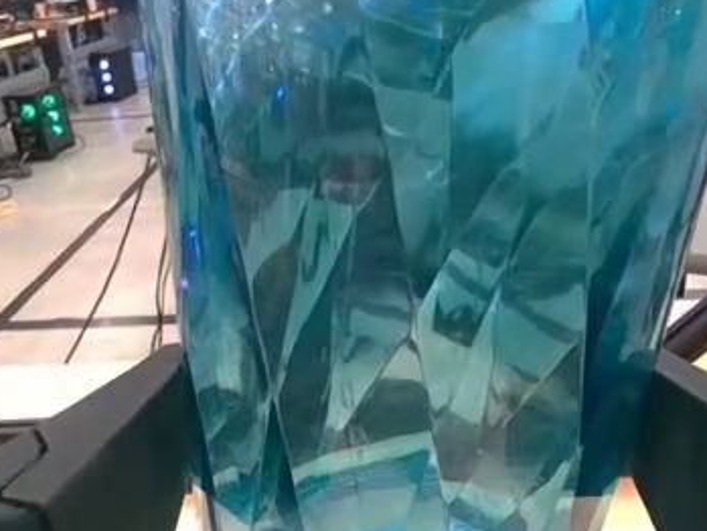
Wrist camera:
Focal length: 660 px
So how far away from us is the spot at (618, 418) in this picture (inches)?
3.5in
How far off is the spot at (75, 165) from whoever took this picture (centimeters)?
440.9cm
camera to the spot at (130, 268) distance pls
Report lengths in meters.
2.891m
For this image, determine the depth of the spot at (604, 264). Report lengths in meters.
0.079m
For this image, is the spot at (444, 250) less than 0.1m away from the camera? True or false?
true
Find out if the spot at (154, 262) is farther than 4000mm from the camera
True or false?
false
